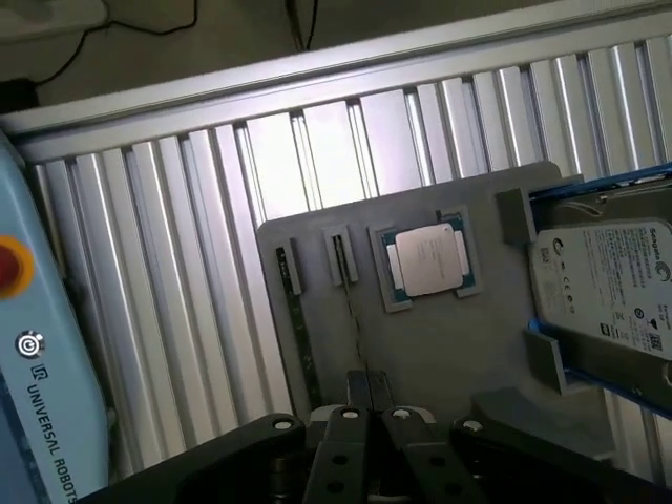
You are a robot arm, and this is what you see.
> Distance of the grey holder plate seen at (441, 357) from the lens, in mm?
278
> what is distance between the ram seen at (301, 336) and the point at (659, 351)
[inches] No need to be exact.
7
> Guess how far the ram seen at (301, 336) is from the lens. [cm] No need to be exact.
27
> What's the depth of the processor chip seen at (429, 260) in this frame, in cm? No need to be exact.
26
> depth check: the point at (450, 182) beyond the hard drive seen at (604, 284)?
yep
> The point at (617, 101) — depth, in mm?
284
